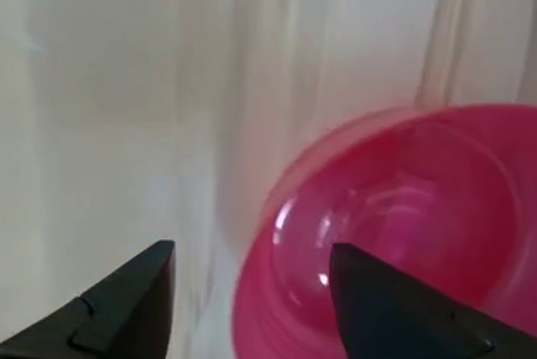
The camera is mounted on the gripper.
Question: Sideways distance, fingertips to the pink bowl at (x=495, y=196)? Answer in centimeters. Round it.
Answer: My estimate is 9 cm to the right.

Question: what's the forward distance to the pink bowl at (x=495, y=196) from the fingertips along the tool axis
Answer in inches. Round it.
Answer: It's 2 in.

